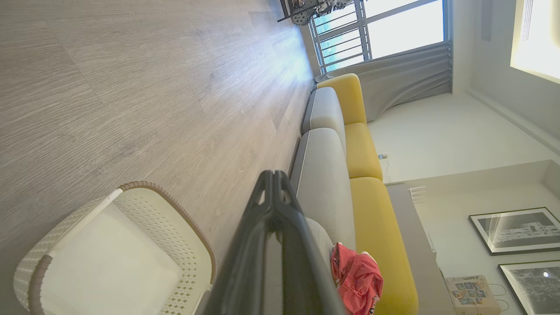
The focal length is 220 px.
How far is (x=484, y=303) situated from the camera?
51.37 inches

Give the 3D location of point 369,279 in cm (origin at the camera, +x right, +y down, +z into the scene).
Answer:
(25.6, 36.1, 58.5)

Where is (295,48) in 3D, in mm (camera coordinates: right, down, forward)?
(210, -1243, 2599)

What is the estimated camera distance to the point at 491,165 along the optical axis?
2.008 m

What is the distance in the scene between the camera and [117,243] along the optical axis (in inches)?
15.38

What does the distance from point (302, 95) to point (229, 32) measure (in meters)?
1.439

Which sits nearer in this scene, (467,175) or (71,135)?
(71,135)

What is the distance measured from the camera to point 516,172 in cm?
194.5

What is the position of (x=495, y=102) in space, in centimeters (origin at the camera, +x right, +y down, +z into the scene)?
(291.4, -64.2, 272.9)

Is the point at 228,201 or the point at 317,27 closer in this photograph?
the point at 228,201

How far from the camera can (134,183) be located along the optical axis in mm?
358

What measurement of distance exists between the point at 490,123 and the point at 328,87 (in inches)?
79.35

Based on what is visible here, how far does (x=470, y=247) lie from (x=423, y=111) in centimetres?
213.8

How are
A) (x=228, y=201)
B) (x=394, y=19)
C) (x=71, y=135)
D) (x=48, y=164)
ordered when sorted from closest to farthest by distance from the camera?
(x=48, y=164), (x=71, y=135), (x=228, y=201), (x=394, y=19)

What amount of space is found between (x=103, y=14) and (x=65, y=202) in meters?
0.450

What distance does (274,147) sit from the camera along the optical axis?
137.4 cm

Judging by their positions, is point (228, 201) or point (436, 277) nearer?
point (228, 201)

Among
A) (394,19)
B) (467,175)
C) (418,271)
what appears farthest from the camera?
(394,19)

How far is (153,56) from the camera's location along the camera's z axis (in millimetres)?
625

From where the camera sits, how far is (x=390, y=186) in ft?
7.325

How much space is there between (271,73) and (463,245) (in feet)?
7.283

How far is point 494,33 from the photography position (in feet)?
8.333

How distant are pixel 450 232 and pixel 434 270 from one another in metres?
0.726
